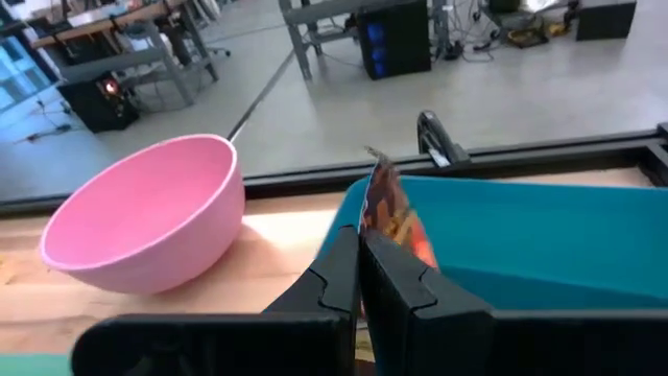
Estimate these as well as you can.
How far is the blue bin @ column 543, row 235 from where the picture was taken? 19.0 cm
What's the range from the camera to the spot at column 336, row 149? 200.5 cm
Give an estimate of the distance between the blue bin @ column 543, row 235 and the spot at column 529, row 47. 282.2 cm
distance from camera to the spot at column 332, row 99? 253.9 cm
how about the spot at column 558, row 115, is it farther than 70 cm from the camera yes
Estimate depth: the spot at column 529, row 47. 245.9 cm
